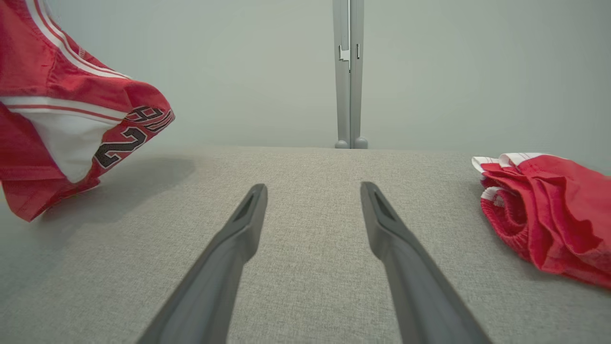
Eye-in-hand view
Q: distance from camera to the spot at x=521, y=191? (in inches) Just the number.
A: 7.6
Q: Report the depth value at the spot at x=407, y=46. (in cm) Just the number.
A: 55.4
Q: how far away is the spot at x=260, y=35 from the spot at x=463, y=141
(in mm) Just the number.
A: 619
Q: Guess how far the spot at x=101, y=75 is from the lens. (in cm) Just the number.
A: 26.1
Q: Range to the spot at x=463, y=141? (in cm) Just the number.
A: 64.1
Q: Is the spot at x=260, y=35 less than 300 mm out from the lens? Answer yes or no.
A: No
